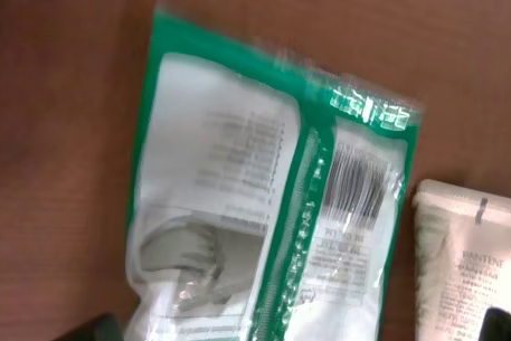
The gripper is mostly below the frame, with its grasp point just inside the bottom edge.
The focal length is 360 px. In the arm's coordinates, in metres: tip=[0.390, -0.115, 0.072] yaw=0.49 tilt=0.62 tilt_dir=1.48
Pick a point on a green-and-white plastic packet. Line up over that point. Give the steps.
Green-and-white plastic packet: at (274, 154)
Going straight down, the gripper lands at: (247, 288)
Offset right in the picture ≈ 0.012 m
Offset up in the picture ≈ 0.058 m
Picture right, in the arm's axes = (cos(yaw), sin(yaw)) = (cos(0.49), sin(0.49)) = (0.882, 0.471)
Picture up, in the arm's axes = (-sin(yaw), cos(yaw)) = (-0.471, 0.882)
Move = offset right * picture right + offset up * picture up = 0.012 * (0.882, 0.471) + 0.058 * (-0.471, 0.882) = (-0.017, 0.057) m
New position = tip + move = (0.390, -0.115) + (-0.017, 0.057) = (0.373, -0.058) m
Length of the move = sqrt((-0.017)^2 + 0.057^2) = 0.059 m
Already lined up (within 0.02 m)? 0.059 >= 0.02, so no
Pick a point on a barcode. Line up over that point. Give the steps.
Barcode: at (353, 197)
Going straight down, the gripper lands at: (247, 288)
Offset right in the picture ≈ 0.055 m
Offset up in the picture ≈ 0.041 m
Picture right, in the arm's axes = (cos(yaw), sin(yaw)) = (cos(0.49), sin(0.49)) = (0.882, 0.471)
Picture up, in the arm's axes = (-sin(yaw), cos(yaw)) = (-0.471, 0.882)
Move = offset right * picture right + offset up * picture up = 0.055 * (0.882, 0.471) + 0.041 * (-0.471, 0.882) = (0.029, 0.062) m
New position = tip + move = (0.390, -0.115) + (0.029, 0.062) = (0.419, -0.053) m
Length of the move = sqrt(0.029^2 + 0.062^2) = 0.068 m
Already lined up (within 0.02 m)? 0.068 >= 0.02, so no
